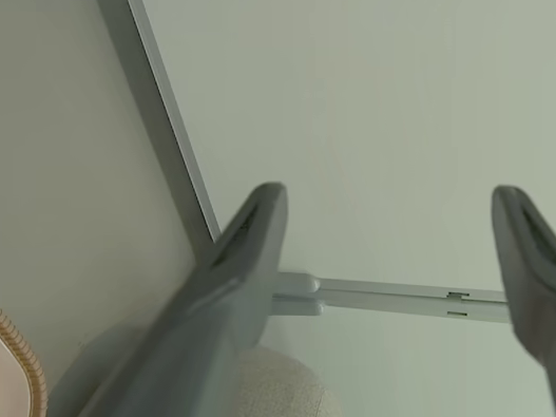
In camera coordinates, pixel <523, 258> has a depth of 8.3 centimetres.
The vector from pixel <305, 383> to pixel <428, 178> has a length of 31.5 centimetres.
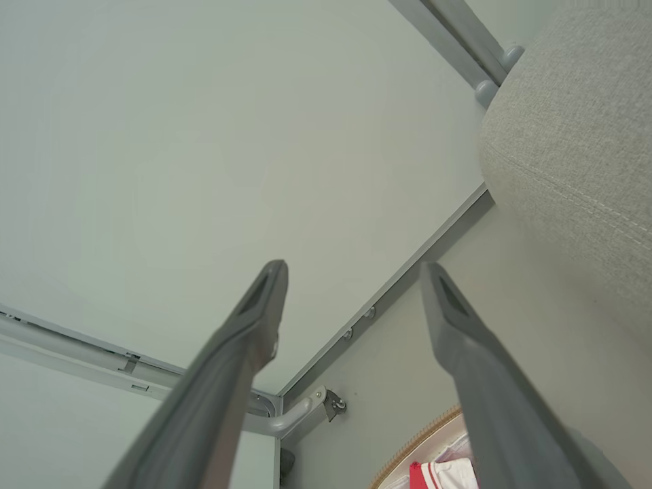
In camera coordinates, pixel <125, 74> has a depth of 53.2 centimetres.
The vector from pixel <358, 376> to pixel <369, 445> has a length of 16.8 centimetres.
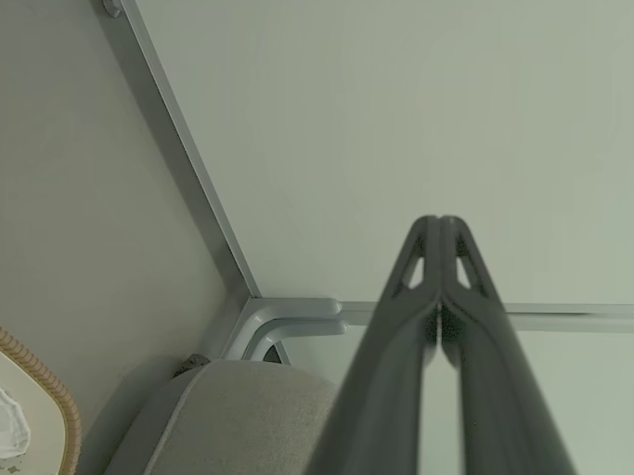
In camera coordinates, pixel <620, 421> has a depth of 93.3 centimetres.
The vector from pixel <179, 468> to pixel <620, 421> has a length of 91.6 centimetres.
